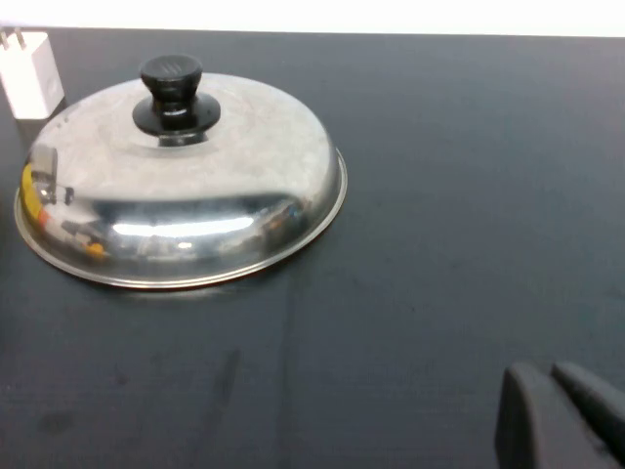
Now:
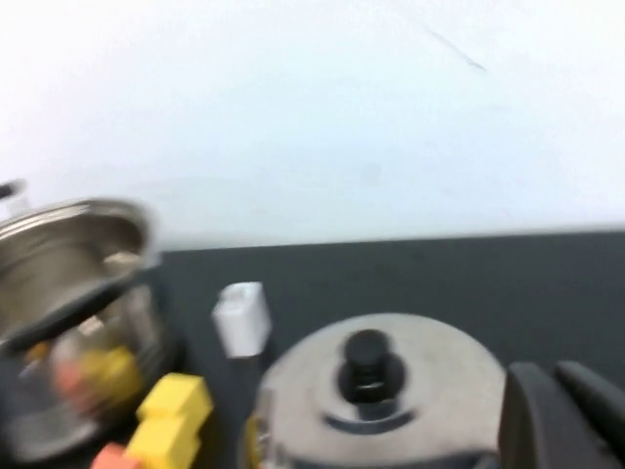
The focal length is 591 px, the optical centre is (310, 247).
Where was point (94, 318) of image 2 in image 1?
out of view
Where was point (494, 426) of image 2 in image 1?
[306, 161]
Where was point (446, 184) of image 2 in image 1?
out of view
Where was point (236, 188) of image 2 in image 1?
out of view
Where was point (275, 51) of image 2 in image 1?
out of view
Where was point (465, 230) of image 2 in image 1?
[298, 27]
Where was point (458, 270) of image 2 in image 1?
[287, 58]
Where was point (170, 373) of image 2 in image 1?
out of view
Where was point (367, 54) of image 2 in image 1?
out of view
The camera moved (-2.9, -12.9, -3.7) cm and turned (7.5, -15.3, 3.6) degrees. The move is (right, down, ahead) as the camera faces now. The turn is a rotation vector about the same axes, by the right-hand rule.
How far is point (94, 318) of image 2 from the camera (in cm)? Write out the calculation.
Match in image 1: out of view, so can't triangulate
Estimated depth ≈ 47.7 cm
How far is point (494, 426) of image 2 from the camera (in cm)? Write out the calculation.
Match in image 1: (306, 161)
Lens distortion: small
Corrected for the turn = (306, 161) rotated by (-7.5, 15.3, -3.6) degrees = (464, 233)
Parallax in y = 233 - 426 = -193 px
Pixels from centre = 233 - 247 = -14 px
Depth = (focal length × move down - pixels from centre × move ahead) / parallax = (591 × (-12.9) - (-14) × (-3.7)) / (-193) = (-7623.9 - 51.8) / (-193) = -7675.7 / (-193) = 39.8 cm
